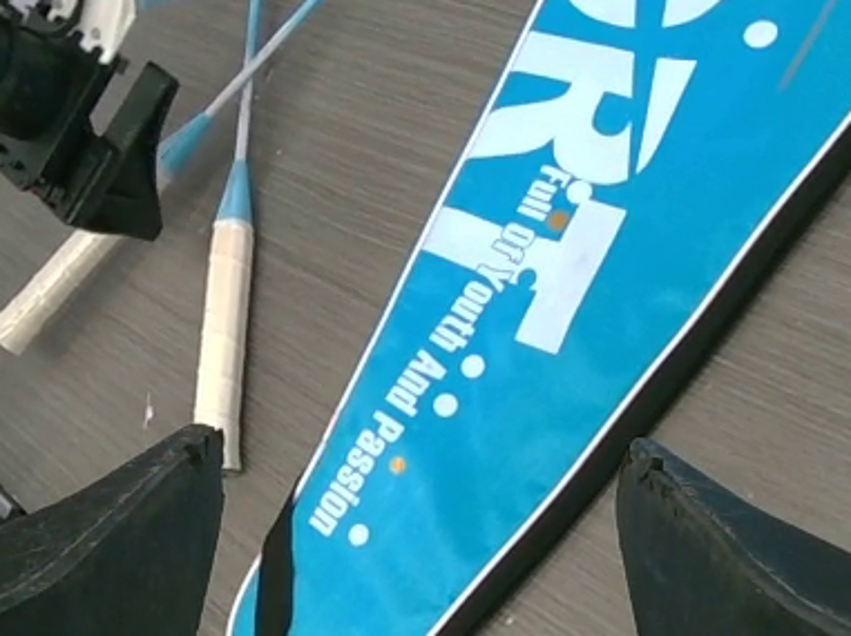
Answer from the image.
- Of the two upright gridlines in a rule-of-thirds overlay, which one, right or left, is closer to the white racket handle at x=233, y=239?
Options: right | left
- left
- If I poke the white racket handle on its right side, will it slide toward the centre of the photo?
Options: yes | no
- no
